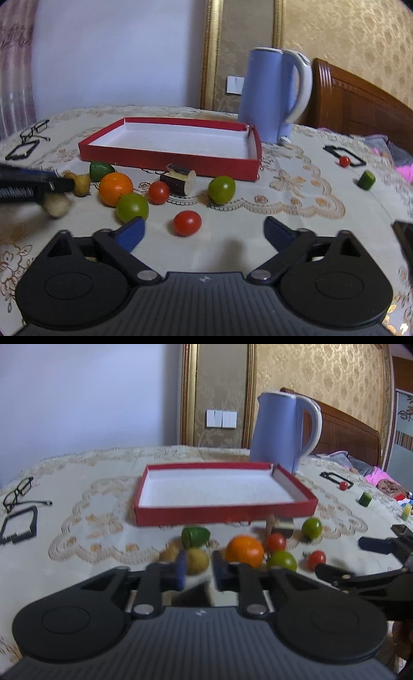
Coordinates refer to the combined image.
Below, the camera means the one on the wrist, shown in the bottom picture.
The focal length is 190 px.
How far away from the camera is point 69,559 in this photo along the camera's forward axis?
7.92 inches

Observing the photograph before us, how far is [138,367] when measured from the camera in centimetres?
75.4

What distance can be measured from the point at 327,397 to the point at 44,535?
1.82 metres

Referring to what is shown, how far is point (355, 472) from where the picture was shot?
79.6 centimetres

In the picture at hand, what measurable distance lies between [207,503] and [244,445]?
82.1 centimetres

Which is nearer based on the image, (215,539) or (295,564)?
(295,564)

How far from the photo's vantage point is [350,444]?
126.6 centimetres

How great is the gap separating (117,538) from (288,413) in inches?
18.77

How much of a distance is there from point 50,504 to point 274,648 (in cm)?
43.3

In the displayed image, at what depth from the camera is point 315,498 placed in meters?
0.32

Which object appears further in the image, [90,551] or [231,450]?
[231,450]

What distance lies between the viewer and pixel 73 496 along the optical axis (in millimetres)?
347

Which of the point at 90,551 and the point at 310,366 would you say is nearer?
the point at 90,551

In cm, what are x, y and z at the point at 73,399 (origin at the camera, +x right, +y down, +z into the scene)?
(-65.6, -55.6, 70.9)

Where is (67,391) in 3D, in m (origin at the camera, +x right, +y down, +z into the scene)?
(-0.689, -0.597, 0.675)

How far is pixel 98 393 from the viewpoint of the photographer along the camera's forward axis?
747mm

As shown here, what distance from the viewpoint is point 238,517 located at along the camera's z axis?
0.29 m

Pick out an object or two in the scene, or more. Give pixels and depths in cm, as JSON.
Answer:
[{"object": "yellow-brown fruit", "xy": [197, 564], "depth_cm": 19.7}, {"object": "red tray", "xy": [224, 513], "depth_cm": 28.3}]
